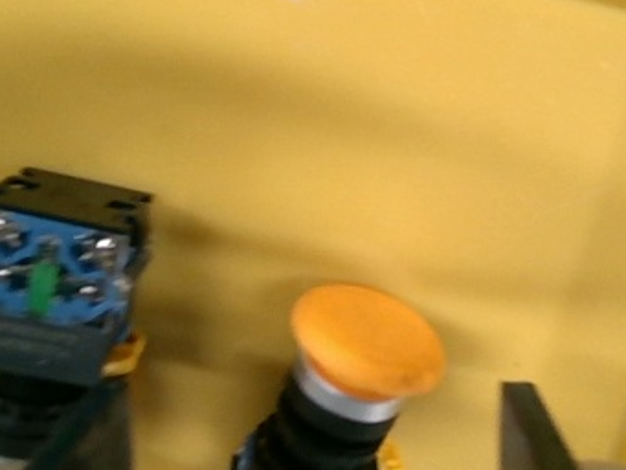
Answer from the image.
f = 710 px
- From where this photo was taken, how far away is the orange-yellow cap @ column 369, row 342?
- 6.7 in
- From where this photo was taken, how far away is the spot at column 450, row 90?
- 6.8 in
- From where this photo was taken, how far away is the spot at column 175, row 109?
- 6.9 in
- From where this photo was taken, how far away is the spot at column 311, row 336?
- 6.6 in
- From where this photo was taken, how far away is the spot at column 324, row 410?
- 6.7 in
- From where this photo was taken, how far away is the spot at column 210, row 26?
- 6.6 in
